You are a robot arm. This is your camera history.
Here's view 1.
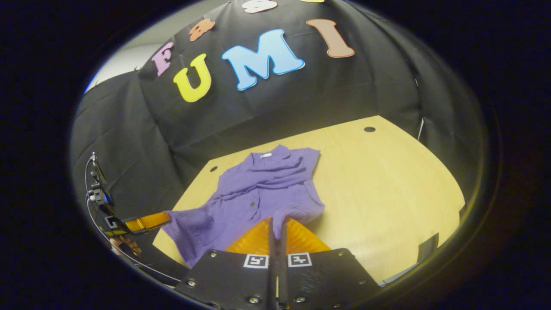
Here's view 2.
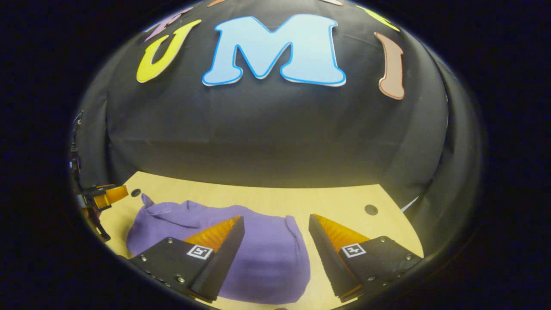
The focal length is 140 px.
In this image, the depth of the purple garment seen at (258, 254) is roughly 8.6 in.
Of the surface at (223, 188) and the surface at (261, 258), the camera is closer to the surface at (261, 258).
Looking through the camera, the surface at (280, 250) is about 8.9 in away.
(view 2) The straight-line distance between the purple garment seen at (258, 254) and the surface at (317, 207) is 8.7 in.
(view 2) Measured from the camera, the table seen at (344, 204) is 14.6 in away.
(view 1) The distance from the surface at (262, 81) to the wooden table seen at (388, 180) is 25.7 in.
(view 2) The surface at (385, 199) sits 14.8 in from the camera.
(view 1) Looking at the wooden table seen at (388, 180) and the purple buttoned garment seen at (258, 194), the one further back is the purple buttoned garment.
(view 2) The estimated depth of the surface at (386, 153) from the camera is 14.9 in.
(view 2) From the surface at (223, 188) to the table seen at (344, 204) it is 15.3 in.
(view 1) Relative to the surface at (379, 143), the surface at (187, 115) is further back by 12.0 in.
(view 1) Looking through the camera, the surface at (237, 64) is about 19.8 in away.
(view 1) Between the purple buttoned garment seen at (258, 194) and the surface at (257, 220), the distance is 4.0 in.
